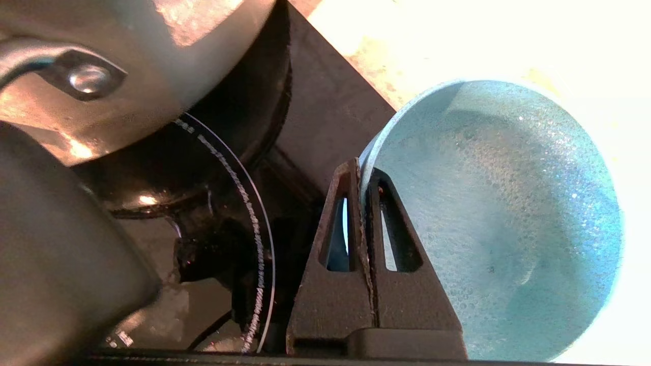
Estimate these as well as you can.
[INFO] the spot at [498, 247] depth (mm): 196
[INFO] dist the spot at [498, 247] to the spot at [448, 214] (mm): 36
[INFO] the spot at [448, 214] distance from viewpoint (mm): 196
